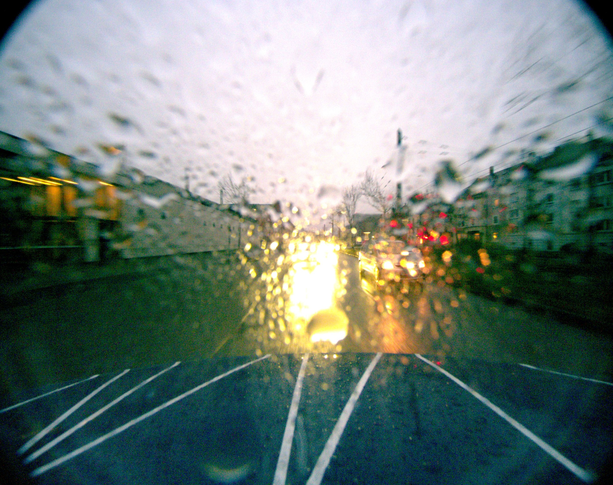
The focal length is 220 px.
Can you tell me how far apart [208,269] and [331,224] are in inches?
1333

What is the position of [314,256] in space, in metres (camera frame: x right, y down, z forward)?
(0.51, 0.85, 16.25)

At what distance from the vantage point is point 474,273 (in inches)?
362

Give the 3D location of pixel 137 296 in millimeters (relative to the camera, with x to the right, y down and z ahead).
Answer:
(-4875, 1488, 6171)

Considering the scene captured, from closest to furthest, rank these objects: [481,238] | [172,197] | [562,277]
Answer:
[562,277], [172,197], [481,238]

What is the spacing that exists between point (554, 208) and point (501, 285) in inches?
1641

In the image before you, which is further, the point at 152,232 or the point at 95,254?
the point at 152,232

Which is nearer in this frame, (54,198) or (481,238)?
(54,198)

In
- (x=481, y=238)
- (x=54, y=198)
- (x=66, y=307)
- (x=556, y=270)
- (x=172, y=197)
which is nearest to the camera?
(x=66, y=307)

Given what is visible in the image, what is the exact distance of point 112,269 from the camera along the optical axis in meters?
11.1

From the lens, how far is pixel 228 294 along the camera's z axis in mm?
6835

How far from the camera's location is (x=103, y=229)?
527 inches

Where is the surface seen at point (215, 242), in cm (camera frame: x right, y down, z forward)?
(-1191, -36, 2779)

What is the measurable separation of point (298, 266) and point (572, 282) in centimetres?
1253

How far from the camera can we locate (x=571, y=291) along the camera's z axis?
6220mm

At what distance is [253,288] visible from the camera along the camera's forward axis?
25.3ft

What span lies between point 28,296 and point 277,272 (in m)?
8.52

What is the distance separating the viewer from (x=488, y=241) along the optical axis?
45.7 m

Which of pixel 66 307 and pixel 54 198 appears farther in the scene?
pixel 54 198

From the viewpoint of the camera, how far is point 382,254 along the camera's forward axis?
8087 mm

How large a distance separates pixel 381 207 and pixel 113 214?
63.8 ft

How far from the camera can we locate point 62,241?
14106 millimetres

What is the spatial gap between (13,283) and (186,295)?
635 cm
